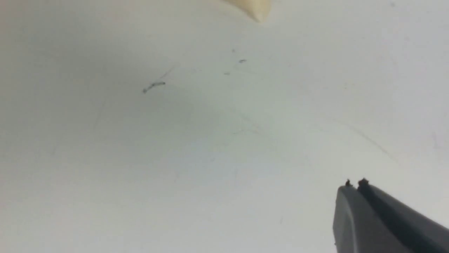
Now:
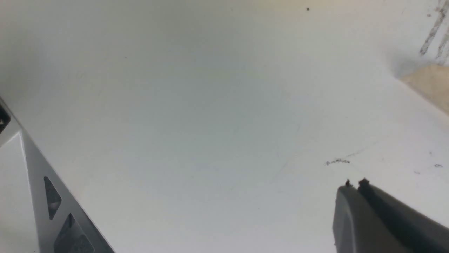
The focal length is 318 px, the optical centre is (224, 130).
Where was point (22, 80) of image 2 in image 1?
out of view
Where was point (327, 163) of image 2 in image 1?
[144, 91]
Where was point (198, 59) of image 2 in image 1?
out of view
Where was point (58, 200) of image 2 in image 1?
out of view
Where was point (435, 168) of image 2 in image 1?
[240, 65]
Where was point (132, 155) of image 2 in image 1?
out of view
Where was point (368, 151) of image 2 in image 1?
[179, 66]
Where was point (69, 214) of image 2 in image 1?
out of view
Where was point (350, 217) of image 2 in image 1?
on the gripper
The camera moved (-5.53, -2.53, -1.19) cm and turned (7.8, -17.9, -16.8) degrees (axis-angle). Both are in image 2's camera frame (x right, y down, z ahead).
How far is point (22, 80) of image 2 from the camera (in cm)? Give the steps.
In image 1: out of view, so can't triangulate
Estimated depth ≈ 37.2 cm
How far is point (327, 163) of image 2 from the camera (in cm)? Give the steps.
In image 1: (144, 91)
Lens distortion: small
Corrected for the turn = (144, 91) rotated by (-7.8, 17.9, 16.8) degrees = (252, 128)
Shift in x = 252 − 327 = -75 px
Pixels from centre = 252 − 224 = 28 px
Depth = (focal length × move right − pixels from centre × move ahead) / shift = (318 × (-5.53) − 28 × (-1.19)) / (-75) = (-1758.54 − (-33.32)) / (-75) = -1725.22 / (-75) = 23.0 cm
